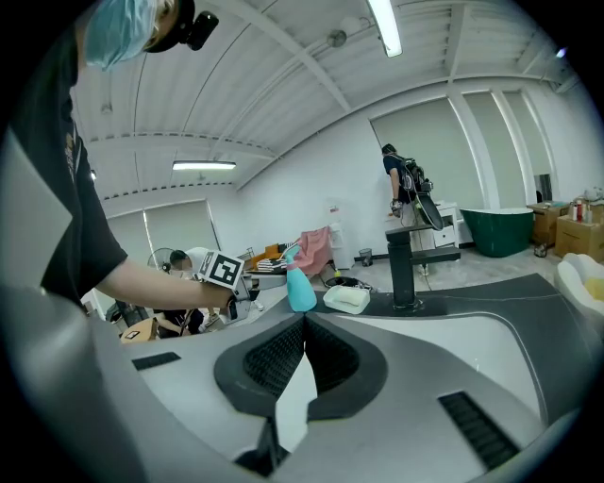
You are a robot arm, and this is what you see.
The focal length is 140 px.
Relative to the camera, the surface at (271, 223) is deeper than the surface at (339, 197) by 3.7 ft.
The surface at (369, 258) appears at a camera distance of 7.8 ft.
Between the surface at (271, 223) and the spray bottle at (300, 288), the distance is 11.6 ft.
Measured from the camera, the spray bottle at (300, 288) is 1.3 ft away.
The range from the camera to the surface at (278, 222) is 11.9 ft.
